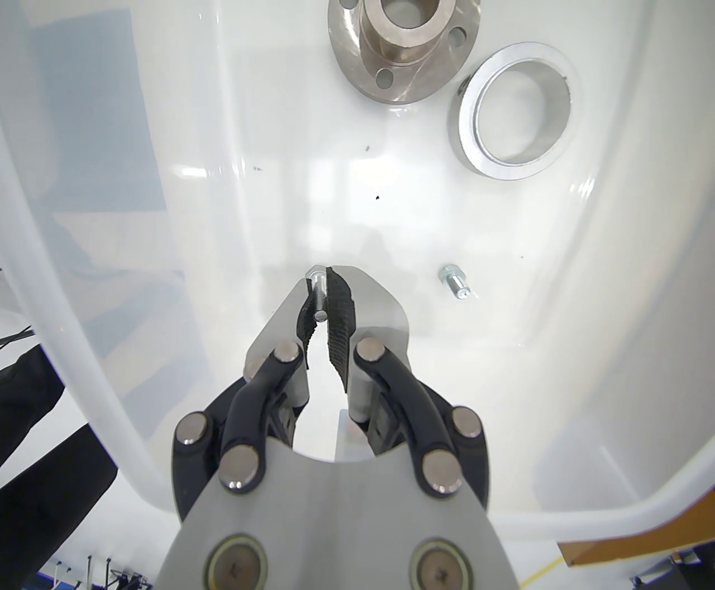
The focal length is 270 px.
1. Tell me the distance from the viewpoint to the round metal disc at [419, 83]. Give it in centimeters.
It's about 10.2cm away.
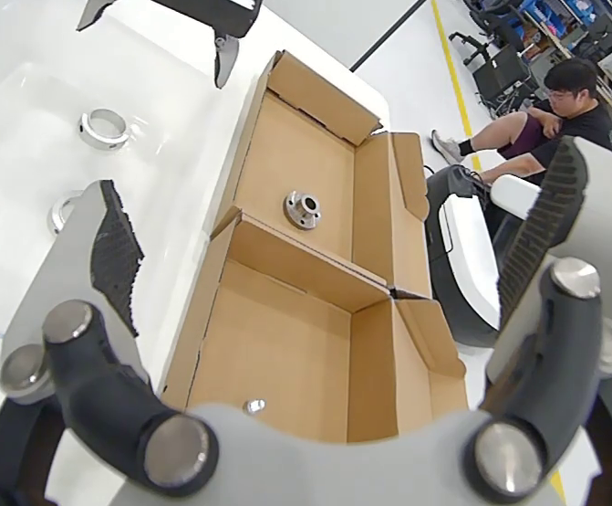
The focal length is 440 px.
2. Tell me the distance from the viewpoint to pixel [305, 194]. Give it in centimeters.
It's about 62.7cm away.
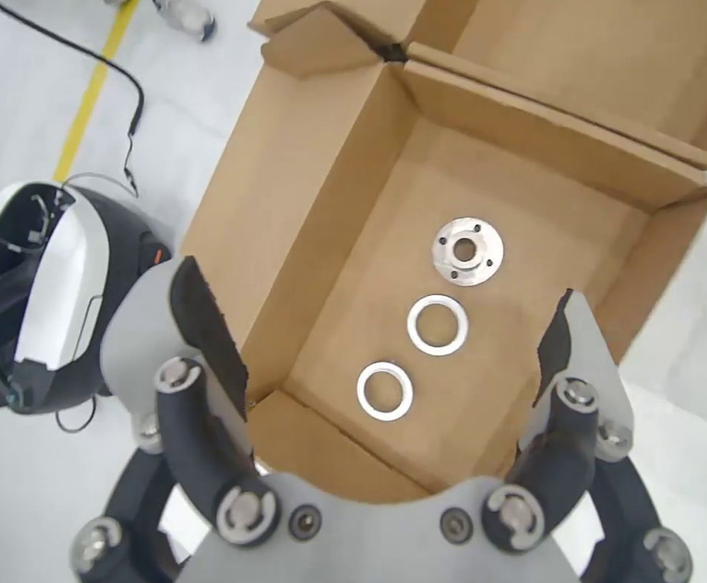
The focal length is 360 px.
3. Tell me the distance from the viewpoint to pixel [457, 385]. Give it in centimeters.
It's about 29.6cm away.
